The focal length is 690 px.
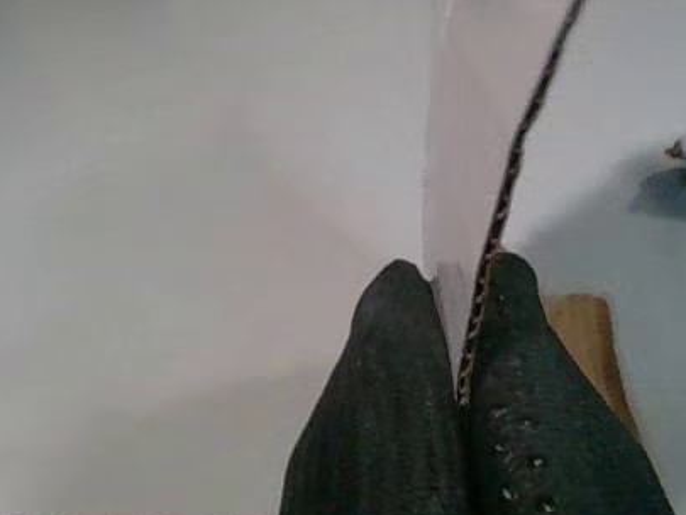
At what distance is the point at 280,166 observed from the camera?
34.0 cm

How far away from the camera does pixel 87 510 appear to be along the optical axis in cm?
21.3

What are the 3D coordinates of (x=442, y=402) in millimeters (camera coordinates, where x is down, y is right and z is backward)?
(14, 9, -64)

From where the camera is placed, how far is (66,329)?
0.899 feet

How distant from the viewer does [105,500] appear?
8.40 inches

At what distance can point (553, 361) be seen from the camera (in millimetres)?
67

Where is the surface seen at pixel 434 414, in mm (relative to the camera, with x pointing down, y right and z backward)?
(15, 8, -63)

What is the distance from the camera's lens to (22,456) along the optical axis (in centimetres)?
23.1

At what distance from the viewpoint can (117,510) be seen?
0.211m

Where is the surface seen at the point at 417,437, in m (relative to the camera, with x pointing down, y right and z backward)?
(0.016, 0.007, -0.061)

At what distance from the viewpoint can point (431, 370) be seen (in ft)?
0.221

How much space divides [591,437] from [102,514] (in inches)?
7.44

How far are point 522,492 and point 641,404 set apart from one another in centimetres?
16.4

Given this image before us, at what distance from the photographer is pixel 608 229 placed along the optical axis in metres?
0.266

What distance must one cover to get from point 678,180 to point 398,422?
10.40 inches
